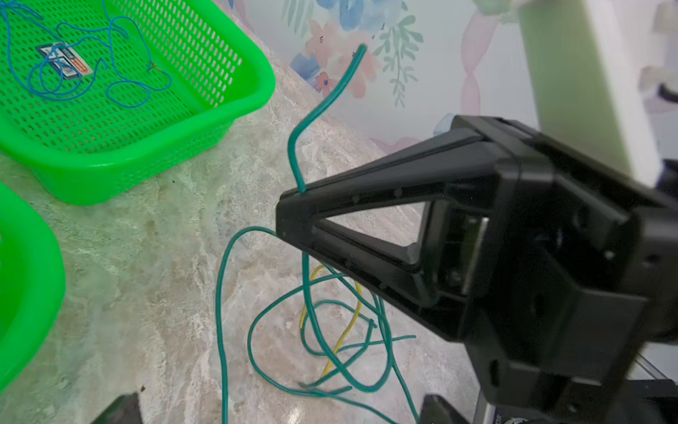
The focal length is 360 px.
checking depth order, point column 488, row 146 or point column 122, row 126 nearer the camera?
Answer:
point column 488, row 146
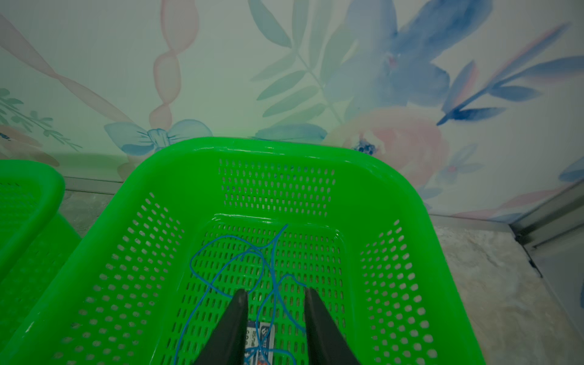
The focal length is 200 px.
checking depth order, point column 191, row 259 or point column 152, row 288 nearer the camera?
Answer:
point column 152, row 288
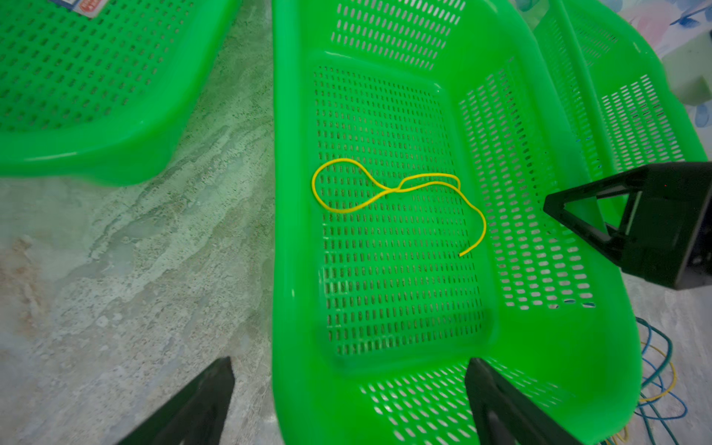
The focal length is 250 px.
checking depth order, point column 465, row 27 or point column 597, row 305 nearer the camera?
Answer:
point column 597, row 305
